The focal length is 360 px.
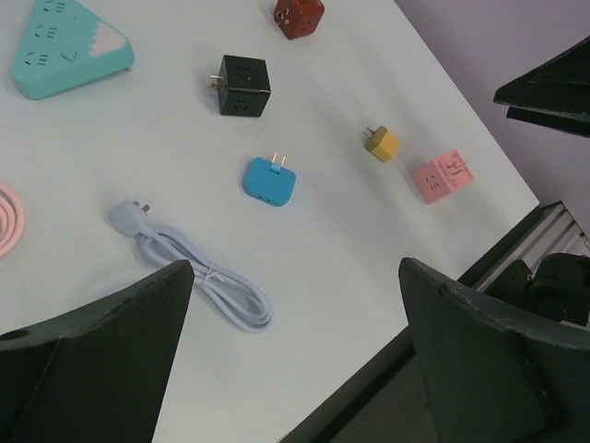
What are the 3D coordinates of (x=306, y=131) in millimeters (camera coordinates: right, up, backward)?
(13, 138, -560)

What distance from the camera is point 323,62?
625 mm

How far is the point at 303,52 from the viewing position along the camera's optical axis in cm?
61.6

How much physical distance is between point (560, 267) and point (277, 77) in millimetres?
490

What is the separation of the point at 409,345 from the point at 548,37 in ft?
1.941

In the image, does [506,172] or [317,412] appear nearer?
[317,412]

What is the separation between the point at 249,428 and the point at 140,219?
261 millimetres

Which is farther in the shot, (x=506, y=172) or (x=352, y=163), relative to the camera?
(x=506, y=172)

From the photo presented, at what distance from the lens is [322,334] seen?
0.456m

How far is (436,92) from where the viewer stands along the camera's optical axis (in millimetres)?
715

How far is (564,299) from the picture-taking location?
45.2 centimetres

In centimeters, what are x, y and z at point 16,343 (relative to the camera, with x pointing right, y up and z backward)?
(-5.1, -2.2, -6.4)

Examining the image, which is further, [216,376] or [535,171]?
[535,171]

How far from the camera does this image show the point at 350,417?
43.3 centimetres

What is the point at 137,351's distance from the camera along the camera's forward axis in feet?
0.324

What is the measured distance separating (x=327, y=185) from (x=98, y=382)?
0.476m

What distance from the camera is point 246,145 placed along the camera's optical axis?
51.1 cm

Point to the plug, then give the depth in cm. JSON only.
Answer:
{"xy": [129, 215], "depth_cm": 39.5}
